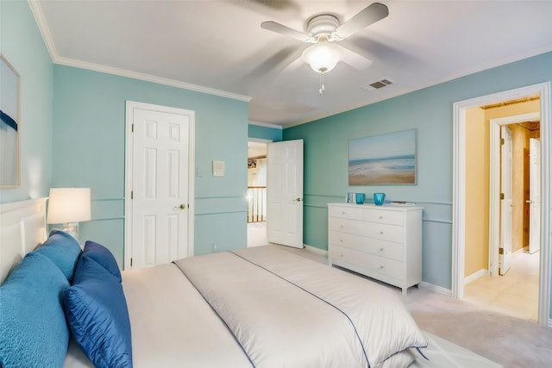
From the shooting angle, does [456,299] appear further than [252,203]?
No

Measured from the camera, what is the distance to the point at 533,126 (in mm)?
4621

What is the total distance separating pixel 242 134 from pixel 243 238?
4.99 ft

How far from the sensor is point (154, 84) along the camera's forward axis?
10.5ft

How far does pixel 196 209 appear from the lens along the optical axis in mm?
3459

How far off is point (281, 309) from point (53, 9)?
259 centimetres

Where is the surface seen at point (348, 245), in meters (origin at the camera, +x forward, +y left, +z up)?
(3.58, -1.00, -0.84)

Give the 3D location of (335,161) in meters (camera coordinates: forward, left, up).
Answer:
(4.47, -1.01, 0.38)

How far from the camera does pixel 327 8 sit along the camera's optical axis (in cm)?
184

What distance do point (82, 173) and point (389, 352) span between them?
10.4 ft

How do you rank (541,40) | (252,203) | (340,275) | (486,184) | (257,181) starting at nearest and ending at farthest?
(340,275) < (541,40) < (486,184) < (252,203) < (257,181)

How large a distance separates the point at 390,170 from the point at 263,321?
3001mm

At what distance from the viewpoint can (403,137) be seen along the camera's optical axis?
3443 mm

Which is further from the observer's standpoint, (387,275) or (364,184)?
(364,184)

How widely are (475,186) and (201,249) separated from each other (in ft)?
12.0

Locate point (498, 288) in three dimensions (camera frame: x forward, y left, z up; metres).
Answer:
(3.16, -2.68, -1.26)

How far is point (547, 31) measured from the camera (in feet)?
6.84

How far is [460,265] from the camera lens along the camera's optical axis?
2906 millimetres

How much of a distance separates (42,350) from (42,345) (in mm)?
16

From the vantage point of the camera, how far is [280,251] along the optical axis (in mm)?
2445

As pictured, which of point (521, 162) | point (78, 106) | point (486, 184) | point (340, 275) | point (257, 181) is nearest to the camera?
point (340, 275)

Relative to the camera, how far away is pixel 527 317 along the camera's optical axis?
2451 mm

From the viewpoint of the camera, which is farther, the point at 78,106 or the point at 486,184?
the point at 486,184
